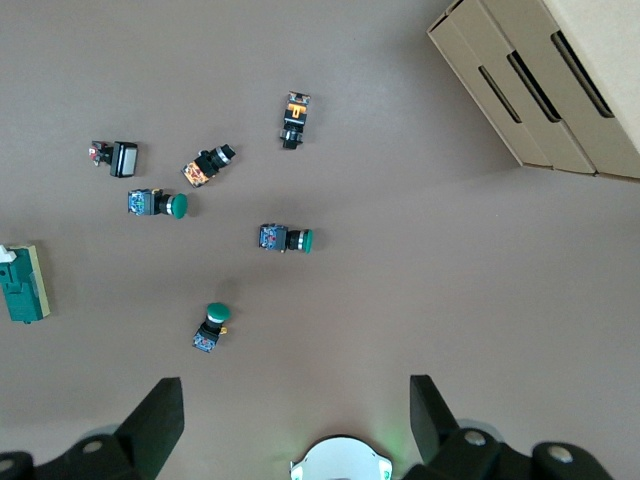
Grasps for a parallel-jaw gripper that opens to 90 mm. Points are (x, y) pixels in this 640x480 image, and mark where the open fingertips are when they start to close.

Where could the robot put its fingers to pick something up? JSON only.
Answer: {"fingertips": [[193, 315], [235, 340]]}

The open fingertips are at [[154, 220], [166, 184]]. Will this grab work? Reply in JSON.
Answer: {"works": true}

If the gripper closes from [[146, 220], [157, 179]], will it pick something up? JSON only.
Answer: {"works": true}

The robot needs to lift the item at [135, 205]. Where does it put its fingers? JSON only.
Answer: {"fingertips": [[160, 218], [161, 183]]}

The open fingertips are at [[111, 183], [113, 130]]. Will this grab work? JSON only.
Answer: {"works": true}

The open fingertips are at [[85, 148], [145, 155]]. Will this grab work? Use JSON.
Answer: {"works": true}

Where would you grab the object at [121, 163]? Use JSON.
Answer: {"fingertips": [[116, 179], [118, 134]]}

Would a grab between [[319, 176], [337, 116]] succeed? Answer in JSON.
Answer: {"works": false, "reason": "misses"}

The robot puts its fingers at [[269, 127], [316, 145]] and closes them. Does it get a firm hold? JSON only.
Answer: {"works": true}

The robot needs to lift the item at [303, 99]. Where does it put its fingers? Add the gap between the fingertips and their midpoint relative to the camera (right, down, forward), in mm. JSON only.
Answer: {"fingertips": [[278, 119], [312, 126]], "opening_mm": 49, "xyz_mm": [-39, -170, 554]}

